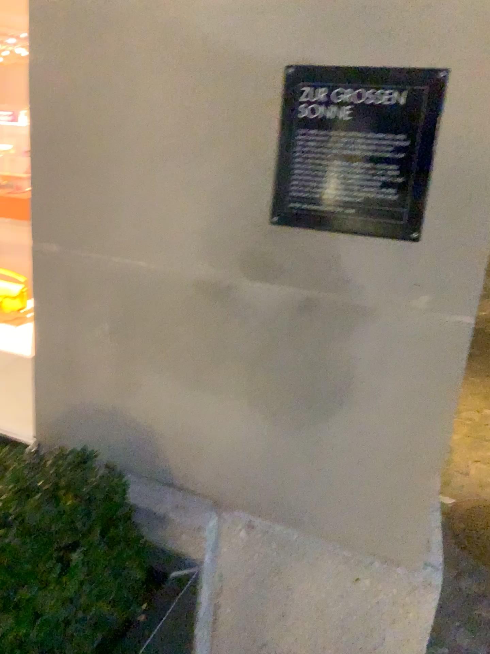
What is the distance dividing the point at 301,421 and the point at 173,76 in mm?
737

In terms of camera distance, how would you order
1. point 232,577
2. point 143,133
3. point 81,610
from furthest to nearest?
point 232,577
point 143,133
point 81,610

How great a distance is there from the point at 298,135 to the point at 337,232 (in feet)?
0.63

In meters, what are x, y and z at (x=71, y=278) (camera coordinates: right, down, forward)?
(-0.40, -0.10, 1.25)

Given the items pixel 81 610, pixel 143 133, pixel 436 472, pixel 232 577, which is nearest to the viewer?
pixel 81 610

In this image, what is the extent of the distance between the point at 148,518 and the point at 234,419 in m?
0.29

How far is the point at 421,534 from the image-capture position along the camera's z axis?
109 cm

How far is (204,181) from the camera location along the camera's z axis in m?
1.09

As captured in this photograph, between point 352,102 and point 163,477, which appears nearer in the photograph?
point 352,102

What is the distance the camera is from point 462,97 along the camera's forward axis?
885mm

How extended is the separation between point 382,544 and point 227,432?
0.40m

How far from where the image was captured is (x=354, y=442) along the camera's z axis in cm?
109

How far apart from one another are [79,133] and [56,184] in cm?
13

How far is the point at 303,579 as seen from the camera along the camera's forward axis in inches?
46.3

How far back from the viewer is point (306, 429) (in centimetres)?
112

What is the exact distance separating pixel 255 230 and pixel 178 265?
0.62ft

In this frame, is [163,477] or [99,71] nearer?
[99,71]

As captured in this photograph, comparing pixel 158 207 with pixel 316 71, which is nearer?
pixel 316 71

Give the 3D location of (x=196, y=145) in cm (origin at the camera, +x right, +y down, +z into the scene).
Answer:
(-9, -34, 108)

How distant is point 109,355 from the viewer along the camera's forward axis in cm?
127

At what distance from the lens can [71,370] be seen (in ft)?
4.31

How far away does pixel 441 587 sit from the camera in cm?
204

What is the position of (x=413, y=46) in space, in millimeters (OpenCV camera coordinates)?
(280, -452, 898)
